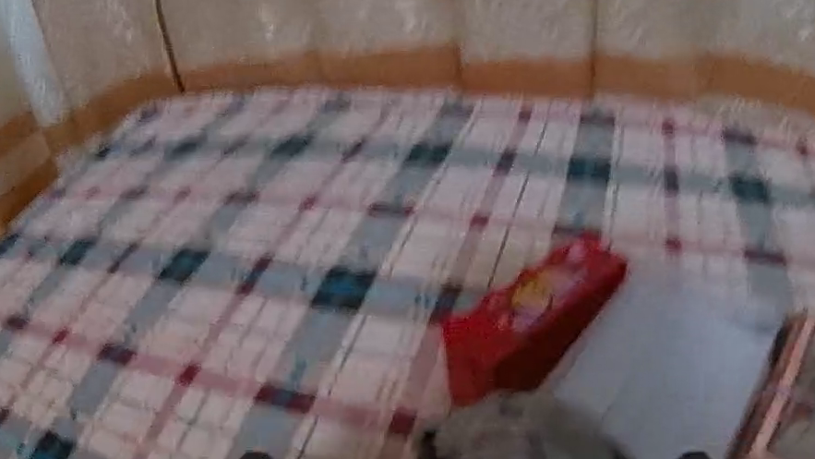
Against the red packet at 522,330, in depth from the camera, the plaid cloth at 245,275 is farther.
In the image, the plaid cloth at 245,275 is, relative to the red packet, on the left.
